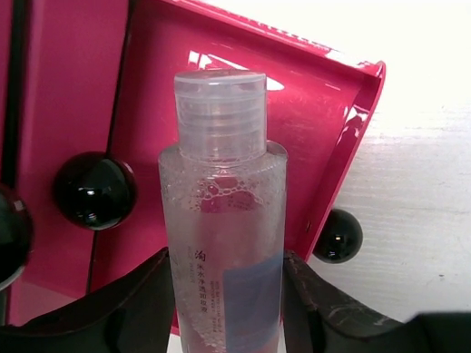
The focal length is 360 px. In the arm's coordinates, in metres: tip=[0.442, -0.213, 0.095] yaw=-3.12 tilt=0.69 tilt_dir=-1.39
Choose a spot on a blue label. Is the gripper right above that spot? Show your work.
Blue label: pixel (252, 288)
Going straight down, the gripper lands at: (228, 256)
Error right in the picture ≈ 0.013 m
Error up in the picture ≈ -0.002 m
Picture right, in the arm's axes = (cos(yaw), sin(yaw)) = (cos(-3.12), sin(-3.12)) = (-1.000, -0.022)
Picture up, in the arm's axes = (-sin(yaw), cos(yaw)) = (0.022, -1.000)
Move = error right · picture right + error up · picture up = 0.013 · (-1.000, -0.022) + (-0.002) · (0.022, -1.000) = (-0.013, 0.002) m
Goal = tip + move = (0.442, -0.213) + (-0.013, 0.002) = (0.429, -0.211) m
Length of the move = √((-0.013)² + 0.002²) = 0.013 m
Lined up (within 0.02 m)? 0.013 < 0.02, so yes
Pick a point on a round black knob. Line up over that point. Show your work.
Round black knob: pixel (95, 191)
Going straight down, the gripper lands at: (228, 256)
Error right in the picture ≈ -0.047 m
Error up in the picture ≈ 0.029 m
Picture right, in the arm's axes = (cos(yaw), sin(yaw)) = (cos(-3.12), sin(-3.12)) = (-1.000, -0.022)
Picture up, in the arm's axes = (-sin(yaw), cos(yaw)) = (0.022, -1.000)
Move = error right · picture right + error up · picture up = -0.047 · (-1.000, -0.022) + 0.029 · (0.022, -1.000) = (0.048, -0.028) m
Goal = tip + move = (0.442, -0.213) + (0.048, -0.028) = (0.490, -0.241) m
Length of the move = √(0.048² + (-0.028)²) = 0.056 m
Lined up already (within 0.02 m)? 0.056 ≥ 0.02, so no
